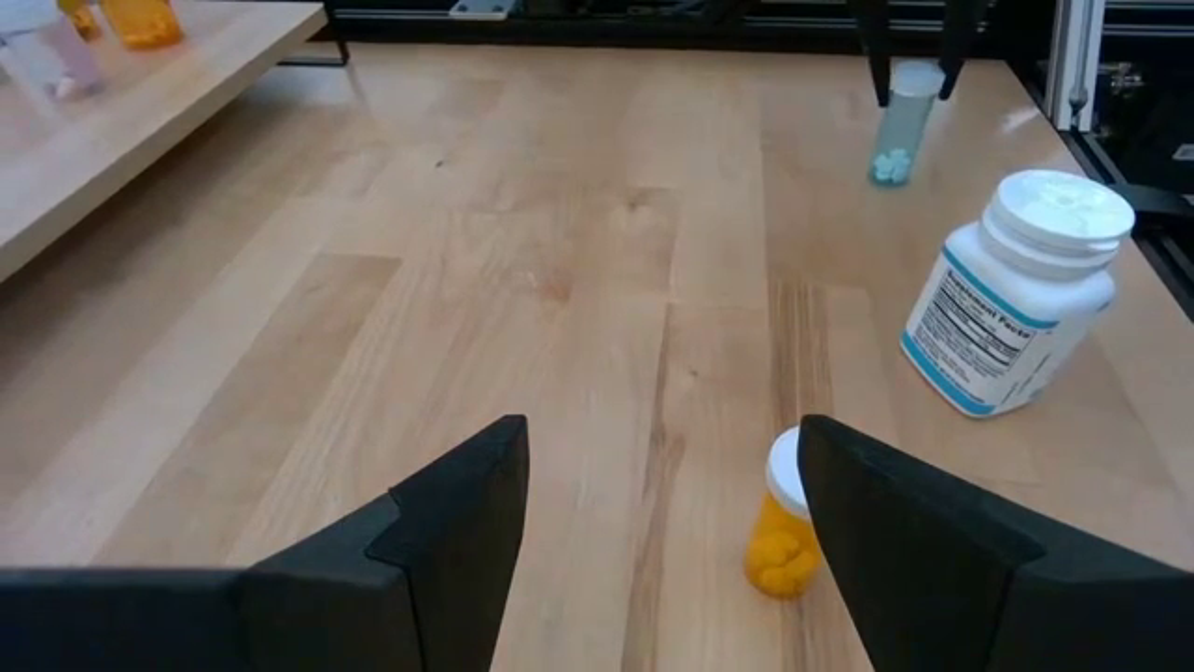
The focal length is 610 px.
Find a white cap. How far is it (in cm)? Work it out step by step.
Pixel: (780, 491)
Opposite edges: (780, 436), (790, 512)
Span in pixels = √((790 - 780)² + (512 - 436)²) = 77 px
True span ≈ 1.9 cm
Depth = focal length × true span / span in pixels = 610 × 1.9 / 77 = 15.1 cm
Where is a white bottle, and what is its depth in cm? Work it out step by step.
Pixel: (1017, 292)
Opposite edges: (951, 233), (1083, 337)
Span in pixels = √((1083 - 951)² + (337 - 233)²) = 168 px
True span ≈ 5.5 cm
Depth = focal length × true span / span in pixels = 610 × 5.5 / 168 = 20.0 cm
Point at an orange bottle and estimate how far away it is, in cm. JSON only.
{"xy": [142, 36], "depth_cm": 40.2}
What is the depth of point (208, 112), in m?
0.361
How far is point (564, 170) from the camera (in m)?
0.369
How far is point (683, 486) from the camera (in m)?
0.219
